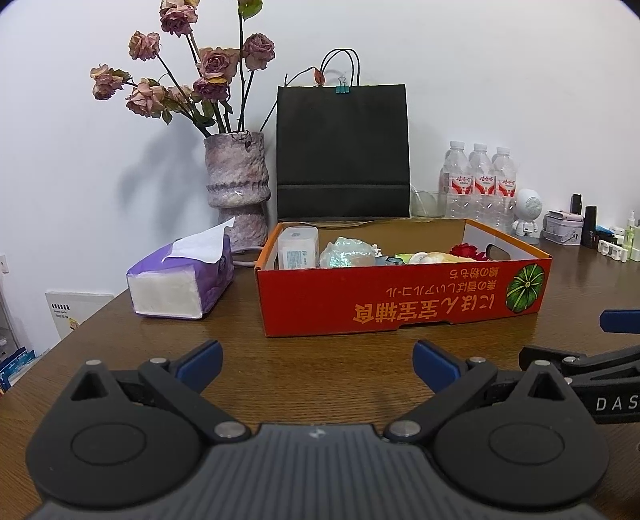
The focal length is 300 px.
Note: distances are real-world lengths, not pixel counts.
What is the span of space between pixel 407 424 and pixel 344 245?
10.31 inches

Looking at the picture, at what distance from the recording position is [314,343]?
0.896ft

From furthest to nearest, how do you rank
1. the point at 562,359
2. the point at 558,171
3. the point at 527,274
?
the point at 558,171 → the point at 527,274 → the point at 562,359

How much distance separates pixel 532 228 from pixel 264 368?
0.701m

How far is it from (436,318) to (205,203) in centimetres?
59.2

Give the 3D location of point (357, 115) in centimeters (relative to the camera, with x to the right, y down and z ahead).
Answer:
(7.3, -28.8, 50.5)

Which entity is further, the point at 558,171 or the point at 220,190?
the point at 558,171

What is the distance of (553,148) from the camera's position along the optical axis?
572 millimetres

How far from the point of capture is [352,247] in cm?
31.2

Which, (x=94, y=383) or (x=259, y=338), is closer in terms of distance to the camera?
(x=94, y=383)

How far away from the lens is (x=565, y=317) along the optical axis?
267 mm

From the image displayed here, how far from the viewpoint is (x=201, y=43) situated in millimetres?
537

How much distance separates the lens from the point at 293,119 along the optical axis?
509 mm

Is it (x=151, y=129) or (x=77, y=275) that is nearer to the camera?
(x=151, y=129)

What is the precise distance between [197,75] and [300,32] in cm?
26.6

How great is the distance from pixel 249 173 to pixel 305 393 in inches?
17.62

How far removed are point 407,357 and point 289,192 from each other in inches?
15.61

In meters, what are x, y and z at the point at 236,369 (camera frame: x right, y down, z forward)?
(-0.069, 0.085, 0.237)

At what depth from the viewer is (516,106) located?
54.9 centimetres

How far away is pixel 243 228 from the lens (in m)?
0.580

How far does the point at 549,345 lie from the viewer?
22.7cm

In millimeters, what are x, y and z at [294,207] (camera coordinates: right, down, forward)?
(-45, -115, 554)

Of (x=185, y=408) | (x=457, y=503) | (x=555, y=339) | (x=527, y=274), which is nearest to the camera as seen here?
(x=457, y=503)
